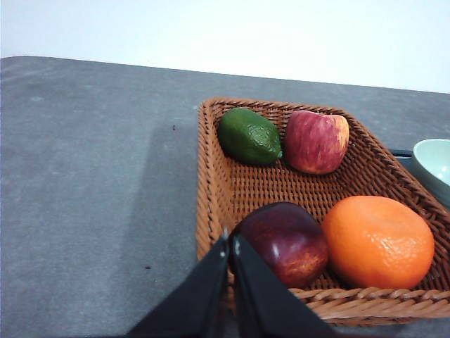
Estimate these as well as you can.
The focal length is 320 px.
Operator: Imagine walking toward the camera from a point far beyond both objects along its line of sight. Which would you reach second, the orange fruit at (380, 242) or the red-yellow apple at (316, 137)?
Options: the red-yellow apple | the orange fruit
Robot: the orange fruit
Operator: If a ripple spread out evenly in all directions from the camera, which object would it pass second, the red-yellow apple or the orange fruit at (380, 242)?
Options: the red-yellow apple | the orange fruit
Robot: the red-yellow apple
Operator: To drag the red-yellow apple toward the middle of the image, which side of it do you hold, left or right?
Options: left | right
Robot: left
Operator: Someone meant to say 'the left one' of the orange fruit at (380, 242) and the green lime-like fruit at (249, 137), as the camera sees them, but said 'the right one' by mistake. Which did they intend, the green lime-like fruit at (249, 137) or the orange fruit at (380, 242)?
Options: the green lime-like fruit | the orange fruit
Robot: the green lime-like fruit
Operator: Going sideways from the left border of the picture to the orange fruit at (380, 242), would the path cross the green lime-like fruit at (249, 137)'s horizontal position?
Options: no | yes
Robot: yes
